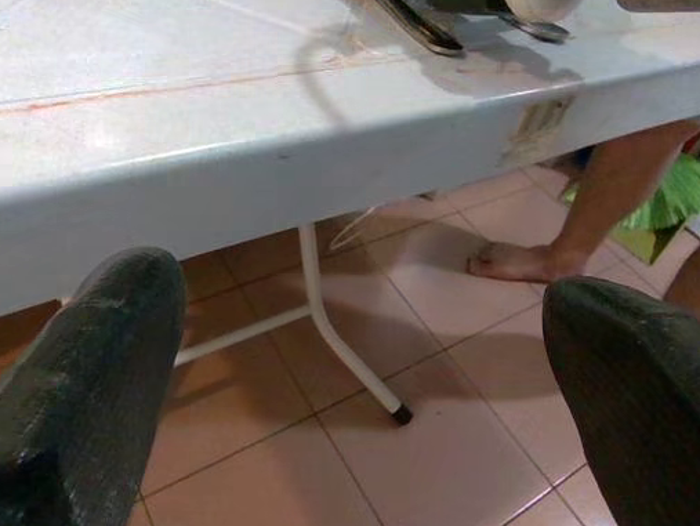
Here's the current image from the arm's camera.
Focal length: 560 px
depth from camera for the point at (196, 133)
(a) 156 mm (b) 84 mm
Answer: a
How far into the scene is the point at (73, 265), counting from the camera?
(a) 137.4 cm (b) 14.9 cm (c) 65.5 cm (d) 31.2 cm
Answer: b
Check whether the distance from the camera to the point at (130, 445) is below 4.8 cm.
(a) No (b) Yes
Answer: a
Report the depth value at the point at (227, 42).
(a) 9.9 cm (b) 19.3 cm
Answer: b
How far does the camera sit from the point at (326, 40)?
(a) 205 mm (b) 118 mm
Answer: a
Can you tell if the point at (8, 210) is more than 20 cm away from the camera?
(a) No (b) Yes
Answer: a
